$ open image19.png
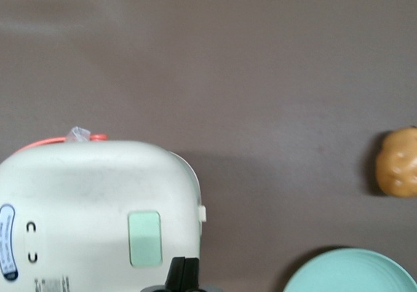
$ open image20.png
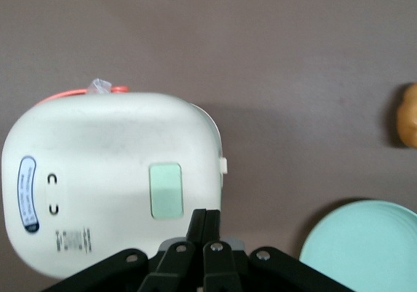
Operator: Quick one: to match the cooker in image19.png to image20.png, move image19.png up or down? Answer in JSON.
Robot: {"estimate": "up"}
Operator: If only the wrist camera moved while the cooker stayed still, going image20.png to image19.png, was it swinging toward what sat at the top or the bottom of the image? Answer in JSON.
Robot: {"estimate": "the top"}
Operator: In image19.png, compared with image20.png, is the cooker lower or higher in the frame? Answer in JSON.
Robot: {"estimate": "lower"}
